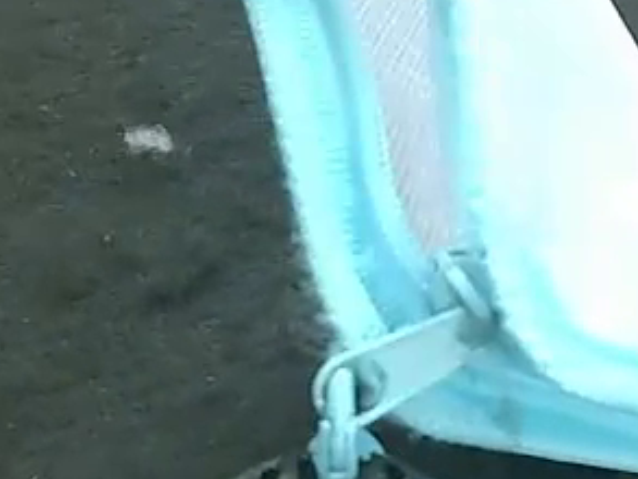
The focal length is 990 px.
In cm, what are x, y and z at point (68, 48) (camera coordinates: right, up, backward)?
(-7.4, 5.7, -30.7)

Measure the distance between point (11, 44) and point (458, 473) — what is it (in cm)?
18.2

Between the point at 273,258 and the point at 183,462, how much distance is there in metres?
0.065

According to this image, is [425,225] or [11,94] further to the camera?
[11,94]

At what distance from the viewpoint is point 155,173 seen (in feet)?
0.918

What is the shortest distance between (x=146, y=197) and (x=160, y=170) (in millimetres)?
11

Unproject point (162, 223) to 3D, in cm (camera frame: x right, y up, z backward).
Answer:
(-4.2, 0.4, -26.8)

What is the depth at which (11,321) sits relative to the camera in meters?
0.241

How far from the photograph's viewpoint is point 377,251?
14.8 cm

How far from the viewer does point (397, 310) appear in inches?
5.76

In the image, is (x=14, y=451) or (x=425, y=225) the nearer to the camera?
(x=425, y=225)

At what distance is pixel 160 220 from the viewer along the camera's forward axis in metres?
0.269

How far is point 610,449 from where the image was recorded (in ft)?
0.708

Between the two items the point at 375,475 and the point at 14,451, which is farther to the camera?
the point at 14,451

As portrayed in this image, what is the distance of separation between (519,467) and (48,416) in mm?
111

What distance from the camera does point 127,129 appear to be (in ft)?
0.948

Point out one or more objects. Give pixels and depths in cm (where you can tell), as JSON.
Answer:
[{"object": "slider", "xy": [467, 284], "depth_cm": 14.5}, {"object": "pouch", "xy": [565, 229]}]

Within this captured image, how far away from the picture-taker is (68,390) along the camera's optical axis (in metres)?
0.231
